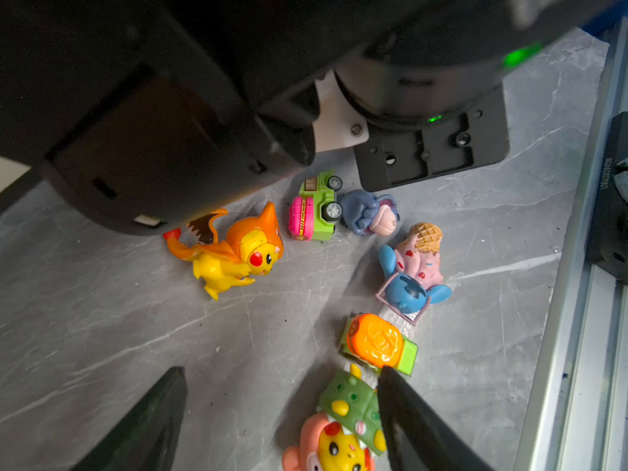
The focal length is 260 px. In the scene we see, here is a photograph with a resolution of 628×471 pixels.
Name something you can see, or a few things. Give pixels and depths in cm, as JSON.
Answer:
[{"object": "pink-yellow toy", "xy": [339, 432], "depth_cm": 14.3}, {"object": "dragon", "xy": [237, 252], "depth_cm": 15.8}, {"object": "tabletop", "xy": [78, 326], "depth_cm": 15.4}, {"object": "green car", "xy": [376, 344], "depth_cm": 16.1}]

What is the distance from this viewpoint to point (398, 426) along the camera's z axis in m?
0.087

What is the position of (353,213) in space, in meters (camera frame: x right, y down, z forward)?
(0.028, -0.016, 0.204)

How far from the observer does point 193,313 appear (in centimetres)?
17.4

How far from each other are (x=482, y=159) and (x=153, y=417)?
159 mm

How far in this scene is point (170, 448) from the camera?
0.078 metres

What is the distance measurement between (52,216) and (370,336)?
0.232 meters

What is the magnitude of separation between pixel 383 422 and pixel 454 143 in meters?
0.117

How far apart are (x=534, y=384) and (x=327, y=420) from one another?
0.169 metres

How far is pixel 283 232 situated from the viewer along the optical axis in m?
0.208

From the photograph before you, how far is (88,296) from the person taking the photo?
6.32 inches

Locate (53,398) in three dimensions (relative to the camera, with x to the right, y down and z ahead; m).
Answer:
(-0.155, 0.091, 0.140)

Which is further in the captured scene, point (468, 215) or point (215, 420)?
point (468, 215)

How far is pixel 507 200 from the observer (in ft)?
0.892

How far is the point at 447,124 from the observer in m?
0.132

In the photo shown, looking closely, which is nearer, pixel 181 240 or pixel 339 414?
pixel 339 414

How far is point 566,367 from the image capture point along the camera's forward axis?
0.229 m

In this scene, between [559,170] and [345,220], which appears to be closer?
[345,220]
